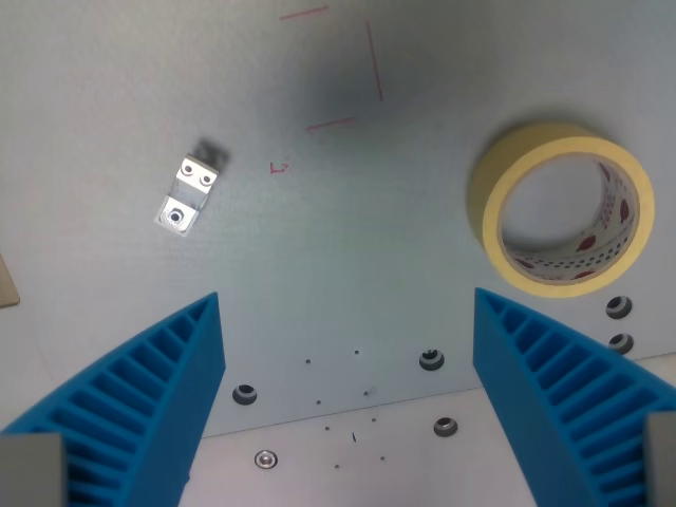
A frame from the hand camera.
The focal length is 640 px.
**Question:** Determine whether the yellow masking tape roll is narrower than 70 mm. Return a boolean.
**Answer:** False

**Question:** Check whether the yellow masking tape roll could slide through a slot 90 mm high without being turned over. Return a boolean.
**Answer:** True

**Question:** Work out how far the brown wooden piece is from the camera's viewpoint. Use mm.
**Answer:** 439 mm

